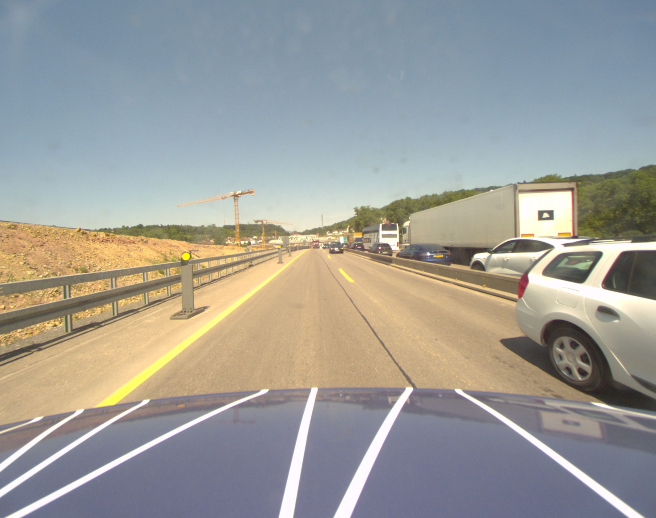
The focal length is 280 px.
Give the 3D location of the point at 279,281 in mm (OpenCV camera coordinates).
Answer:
(-2283, 1035, 12896)

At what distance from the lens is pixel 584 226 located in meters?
12.2

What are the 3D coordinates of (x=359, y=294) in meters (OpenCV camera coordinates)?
(0.99, 1.14, 9.17)

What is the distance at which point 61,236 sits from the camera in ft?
47.3

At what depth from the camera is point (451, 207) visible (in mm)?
18067

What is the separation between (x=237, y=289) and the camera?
11124mm

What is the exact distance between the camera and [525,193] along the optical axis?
40.1 ft

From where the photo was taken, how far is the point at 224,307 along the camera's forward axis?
7.84 metres

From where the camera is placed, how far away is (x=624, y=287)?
2595 millimetres

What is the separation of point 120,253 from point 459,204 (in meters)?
21.2

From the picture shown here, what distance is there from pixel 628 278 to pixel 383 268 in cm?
1491

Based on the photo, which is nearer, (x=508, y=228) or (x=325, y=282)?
(x=325, y=282)

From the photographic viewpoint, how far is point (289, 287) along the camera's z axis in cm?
1098

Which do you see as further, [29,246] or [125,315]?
[29,246]

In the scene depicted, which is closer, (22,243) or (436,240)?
(22,243)

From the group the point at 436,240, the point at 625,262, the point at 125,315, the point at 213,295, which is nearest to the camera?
the point at 625,262

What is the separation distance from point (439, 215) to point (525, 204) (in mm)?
6165

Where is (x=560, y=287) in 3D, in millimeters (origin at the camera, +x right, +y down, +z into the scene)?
(2647, 326, 3349)

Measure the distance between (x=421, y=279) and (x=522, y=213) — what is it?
4.97m

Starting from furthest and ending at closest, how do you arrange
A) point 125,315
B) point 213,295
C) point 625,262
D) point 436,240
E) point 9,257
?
point 436,240 > point 9,257 > point 213,295 > point 125,315 > point 625,262

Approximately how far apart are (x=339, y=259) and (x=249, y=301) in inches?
757

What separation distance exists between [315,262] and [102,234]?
15.4m

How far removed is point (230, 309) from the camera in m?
7.59
